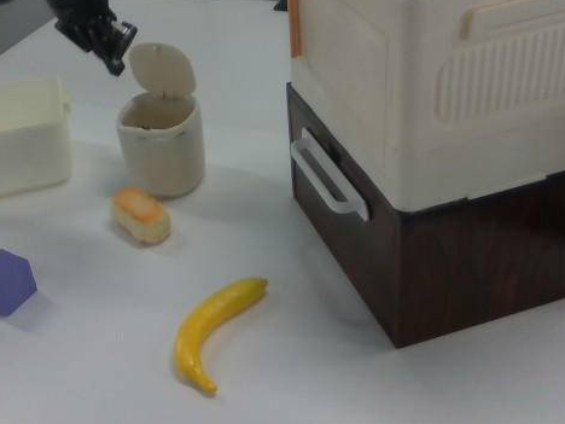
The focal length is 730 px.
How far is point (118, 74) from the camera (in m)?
1.027
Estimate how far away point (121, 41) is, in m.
0.936
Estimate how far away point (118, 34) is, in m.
0.942
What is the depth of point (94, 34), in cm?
94.4
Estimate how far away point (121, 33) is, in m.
0.937
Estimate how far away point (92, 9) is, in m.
0.904
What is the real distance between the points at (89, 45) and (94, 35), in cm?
3.6
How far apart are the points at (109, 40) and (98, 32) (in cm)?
2.9
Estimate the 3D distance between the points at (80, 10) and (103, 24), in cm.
4.2
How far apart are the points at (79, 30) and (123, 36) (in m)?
0.066
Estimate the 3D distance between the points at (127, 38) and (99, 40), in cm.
4.4
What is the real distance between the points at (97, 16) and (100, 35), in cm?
4.4
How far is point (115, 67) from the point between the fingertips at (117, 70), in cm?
2.0
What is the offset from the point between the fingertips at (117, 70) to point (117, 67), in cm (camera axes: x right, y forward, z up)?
0.2, -2.4, 0.2
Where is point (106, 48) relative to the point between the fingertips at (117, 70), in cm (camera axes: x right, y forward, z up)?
-0.9, -6.0, 2.2
